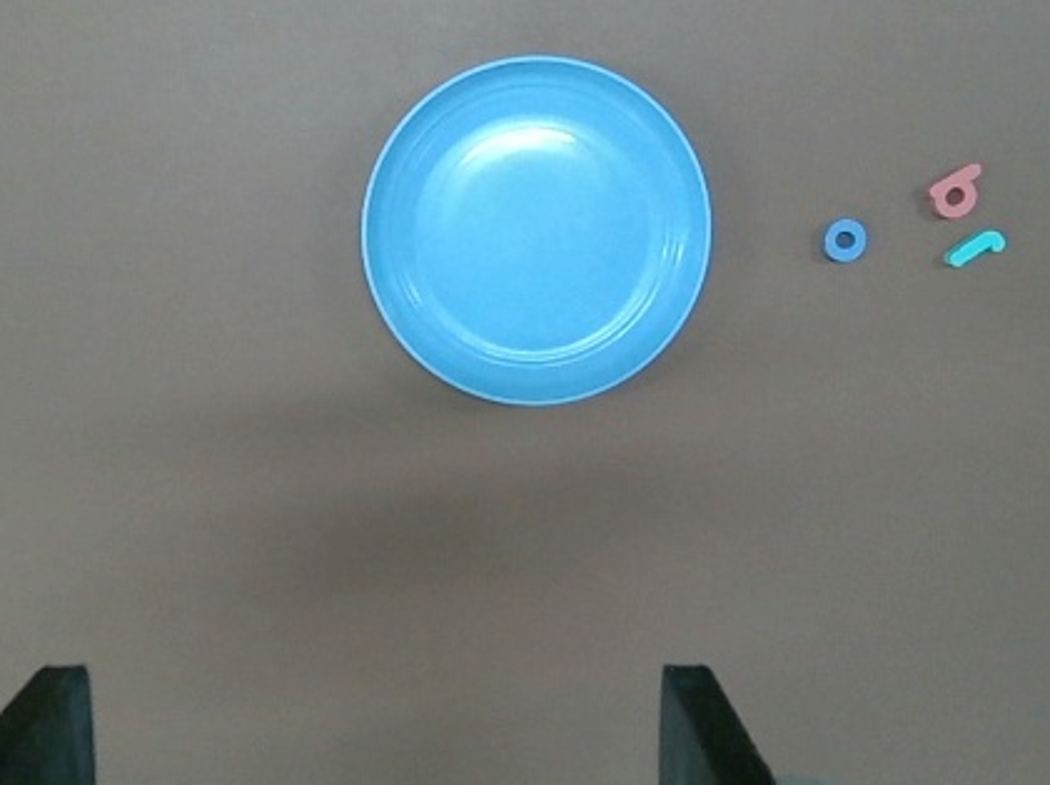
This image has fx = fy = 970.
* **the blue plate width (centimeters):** 19.6
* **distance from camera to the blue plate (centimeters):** 56.6
